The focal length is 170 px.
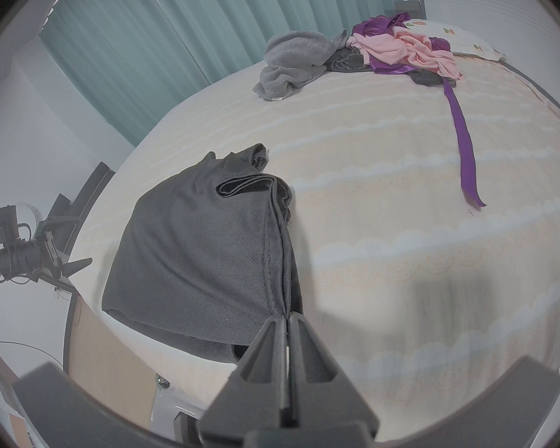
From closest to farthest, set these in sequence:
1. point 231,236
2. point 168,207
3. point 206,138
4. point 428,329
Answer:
point 428,329 → point 231,236 → point 168,207 → point 206,138

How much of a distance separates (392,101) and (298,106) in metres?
0.152

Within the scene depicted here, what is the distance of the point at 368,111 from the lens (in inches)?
7.64

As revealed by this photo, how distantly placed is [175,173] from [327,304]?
1.153ft

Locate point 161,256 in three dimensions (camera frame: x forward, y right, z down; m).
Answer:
(0.163, -0.130, 0.034)

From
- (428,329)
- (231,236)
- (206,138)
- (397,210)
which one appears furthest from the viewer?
(206,138)

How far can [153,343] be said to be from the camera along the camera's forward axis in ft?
0.428

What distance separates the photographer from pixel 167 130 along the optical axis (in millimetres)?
619

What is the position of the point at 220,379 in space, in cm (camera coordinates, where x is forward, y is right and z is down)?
(9.9, -4.7, 11.9)

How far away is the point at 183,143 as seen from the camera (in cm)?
39.0

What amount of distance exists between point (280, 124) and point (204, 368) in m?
0.311

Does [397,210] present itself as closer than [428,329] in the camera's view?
No

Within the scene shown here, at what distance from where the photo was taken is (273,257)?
121mm

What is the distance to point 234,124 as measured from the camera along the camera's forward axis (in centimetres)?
31.6

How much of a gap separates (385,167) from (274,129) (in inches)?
6.91

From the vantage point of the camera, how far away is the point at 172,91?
4.219 feet

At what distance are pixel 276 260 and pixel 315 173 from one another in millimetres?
98

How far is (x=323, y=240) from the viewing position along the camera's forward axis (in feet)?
0.422

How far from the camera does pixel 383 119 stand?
0.577 feet

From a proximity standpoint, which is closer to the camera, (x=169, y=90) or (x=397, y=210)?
(x=397, y=210)

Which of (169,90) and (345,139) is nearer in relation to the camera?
(345,139)

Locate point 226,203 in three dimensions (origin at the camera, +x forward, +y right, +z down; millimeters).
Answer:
(171, -55, -21)

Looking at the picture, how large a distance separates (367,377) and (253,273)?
0.334 ft
